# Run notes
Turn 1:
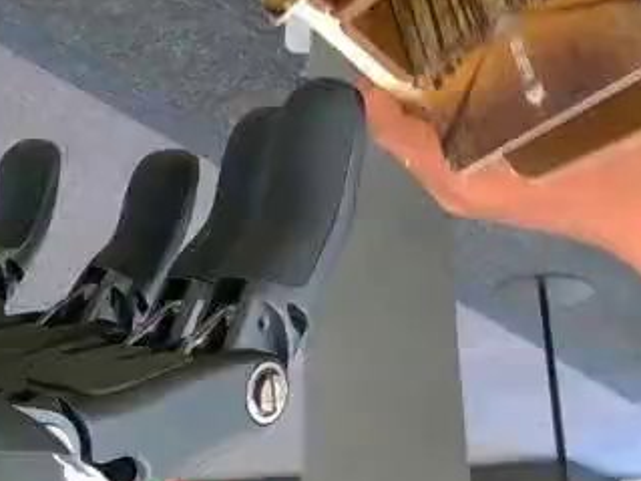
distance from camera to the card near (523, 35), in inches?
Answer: 7.2 inches
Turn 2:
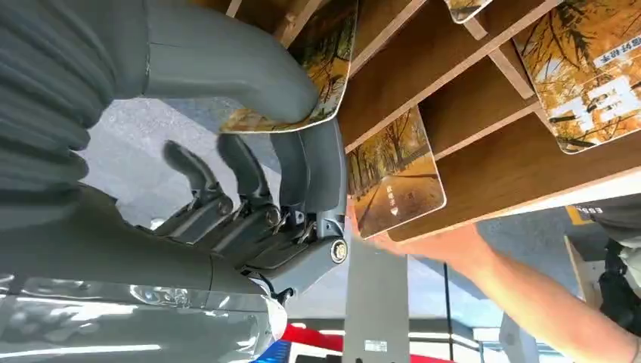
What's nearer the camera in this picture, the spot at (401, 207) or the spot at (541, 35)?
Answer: The spot at (541, 35)
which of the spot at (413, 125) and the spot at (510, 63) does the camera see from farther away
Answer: The spot at (413, 125)
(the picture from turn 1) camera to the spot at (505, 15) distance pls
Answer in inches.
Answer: 7.3 inches
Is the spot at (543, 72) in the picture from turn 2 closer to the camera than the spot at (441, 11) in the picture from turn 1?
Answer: Yes
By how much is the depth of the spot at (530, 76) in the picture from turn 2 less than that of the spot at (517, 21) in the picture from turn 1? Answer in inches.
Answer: 2.3 inches
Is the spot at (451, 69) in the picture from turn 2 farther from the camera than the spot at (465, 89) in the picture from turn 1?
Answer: No
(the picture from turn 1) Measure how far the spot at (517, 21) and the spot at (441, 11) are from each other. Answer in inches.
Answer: 0.8 inches
